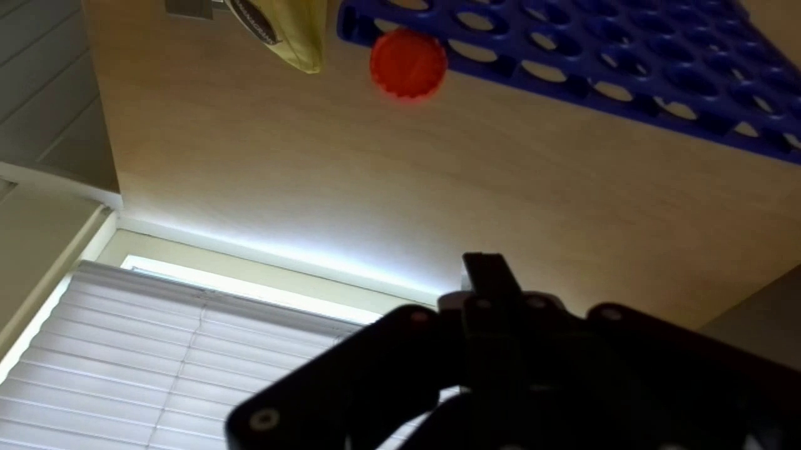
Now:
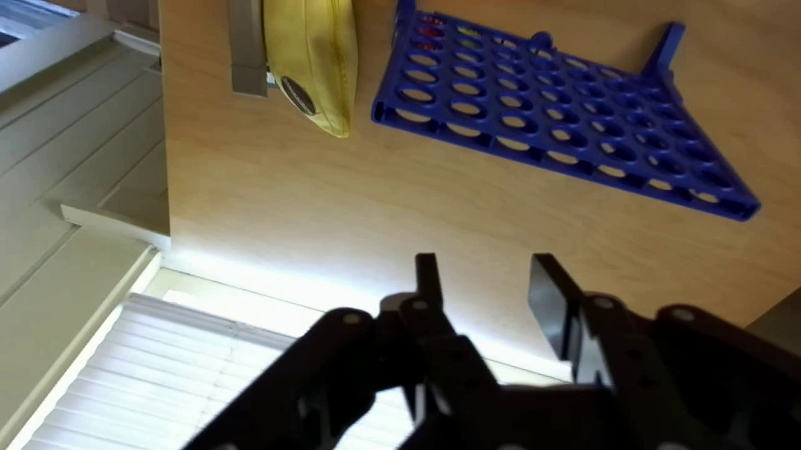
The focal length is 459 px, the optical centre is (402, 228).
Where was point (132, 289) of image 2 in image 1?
[83, 255]
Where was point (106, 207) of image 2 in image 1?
[46, 161]
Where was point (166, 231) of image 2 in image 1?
[116, 188]
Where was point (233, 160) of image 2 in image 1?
[183, 104]
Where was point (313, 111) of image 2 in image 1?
[273, 39]
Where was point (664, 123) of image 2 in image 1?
[737, 45]
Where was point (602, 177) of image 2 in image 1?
[667, 119]
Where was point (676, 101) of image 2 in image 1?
[743, 17]
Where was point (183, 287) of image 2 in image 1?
[144, 251]
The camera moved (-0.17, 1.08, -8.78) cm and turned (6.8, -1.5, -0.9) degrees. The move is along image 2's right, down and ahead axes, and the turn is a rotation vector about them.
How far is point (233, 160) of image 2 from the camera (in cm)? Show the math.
In image 1: (183, 104)
Lens distortion: small
With the camera's turn undone = (183, 104) rotated by (-6.8, 1.5, 0.9) degrees = (204, 159)
Shift in x = 204 - 233 = -29 px
Pixels from centre = 204 - 402 = -198 px
Depth = (focal length × move right - pixels from centre × move ahead) / shift = (459 × (-0.17) - (-198) × (-8.78)) / (-29) = (-78.03 - 1738.44) / (-29) = -1816.47 / (-29) = 62.6 cm
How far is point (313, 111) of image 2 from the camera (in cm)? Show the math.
In image 1: (273, 39)
Lens distortion: small
With the camera's turn undone = (273, 39) rotated by (-6.8, 1.5, 0.9) degrees = (293, 99)
Shift in x = 293 - 313 = -20 px
Pixels from centre = 293 - 402 = -109 px
Depth = (focal length × move right - pixels from centre × move ahead) / shift = (459 × (-0.17) - (-109) × (-8.78)) / (-20) = (-78.03 - 957.02) / (-20) = -1035.05 / (-20) = 51.8 cm
